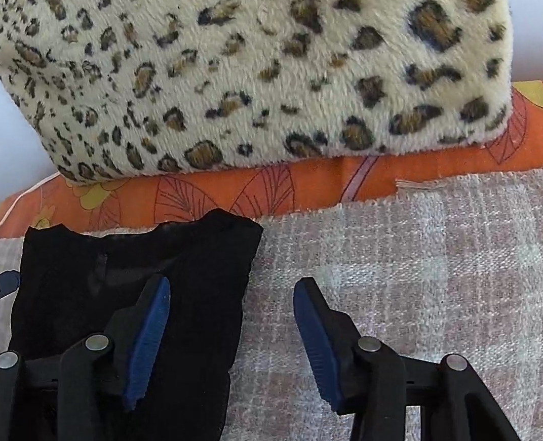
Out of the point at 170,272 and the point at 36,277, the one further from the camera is the point at 36,277.
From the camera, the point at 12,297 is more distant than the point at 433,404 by 6.5 inches.
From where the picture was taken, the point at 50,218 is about 10.7 inches away.
